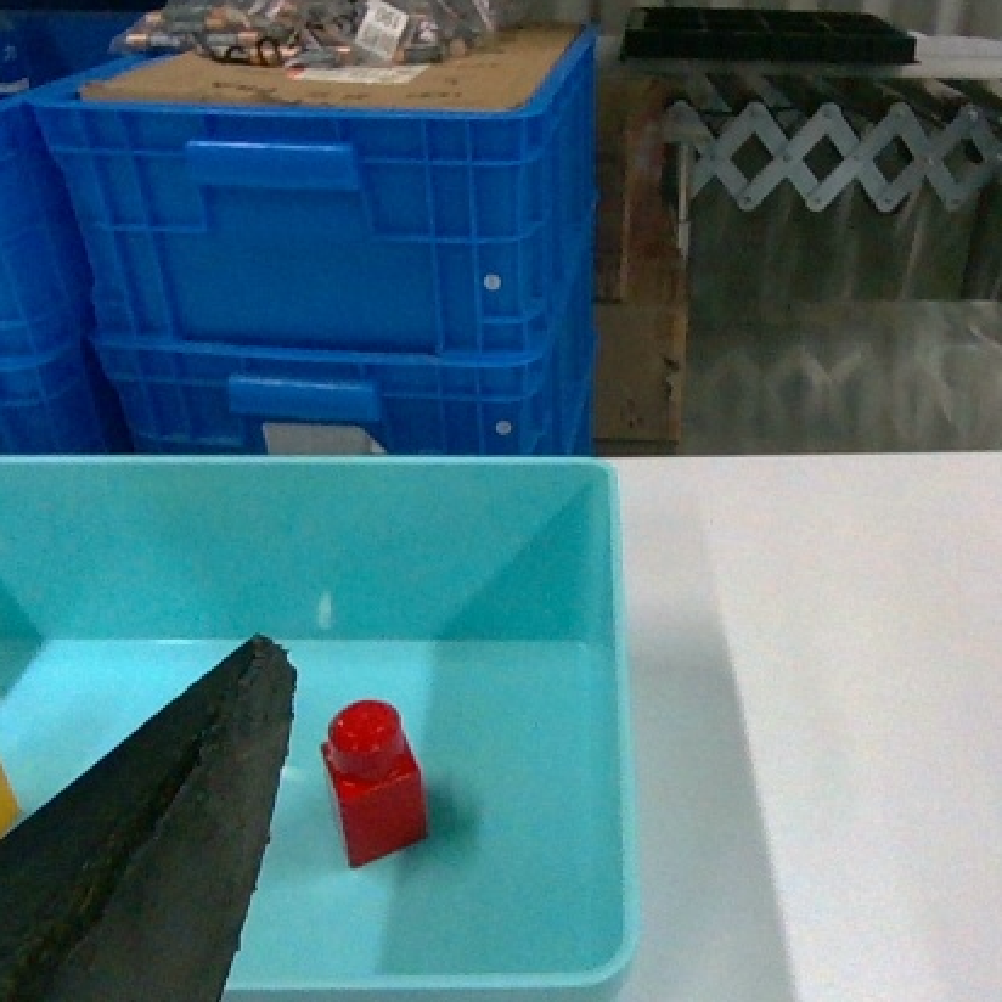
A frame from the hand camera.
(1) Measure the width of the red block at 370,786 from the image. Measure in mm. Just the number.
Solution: 31
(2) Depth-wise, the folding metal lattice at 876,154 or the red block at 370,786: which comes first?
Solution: red block
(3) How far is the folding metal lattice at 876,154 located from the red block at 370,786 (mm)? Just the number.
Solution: 1396
